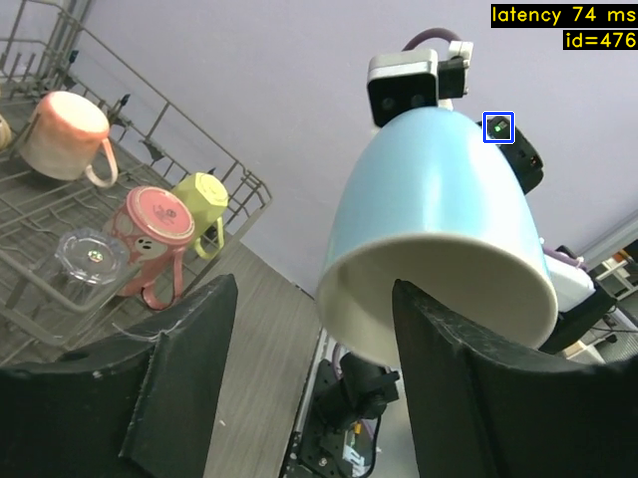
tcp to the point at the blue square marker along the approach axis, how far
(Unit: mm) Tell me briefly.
Looks like 178 millimetres.

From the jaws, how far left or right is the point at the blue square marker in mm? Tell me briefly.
From here, 141 millimetres to the right.

